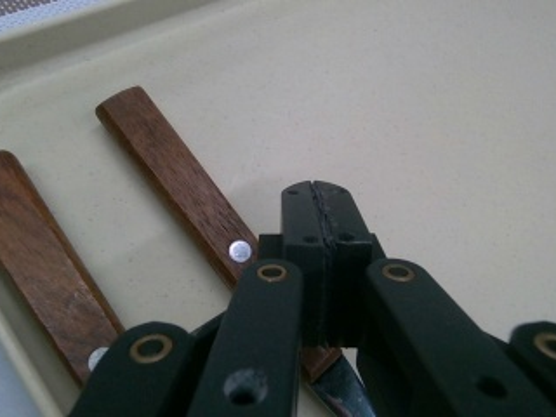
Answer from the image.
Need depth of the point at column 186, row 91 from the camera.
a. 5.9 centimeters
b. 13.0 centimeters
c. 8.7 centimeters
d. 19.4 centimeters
b

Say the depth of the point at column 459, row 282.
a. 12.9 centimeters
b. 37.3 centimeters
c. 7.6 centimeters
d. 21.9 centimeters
a

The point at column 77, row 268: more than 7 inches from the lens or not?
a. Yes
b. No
b

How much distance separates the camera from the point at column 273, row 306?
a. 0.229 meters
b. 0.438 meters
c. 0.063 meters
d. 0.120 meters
c

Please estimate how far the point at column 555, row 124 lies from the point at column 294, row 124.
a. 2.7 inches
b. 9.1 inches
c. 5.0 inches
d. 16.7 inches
c

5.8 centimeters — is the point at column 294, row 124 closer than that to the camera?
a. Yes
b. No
b

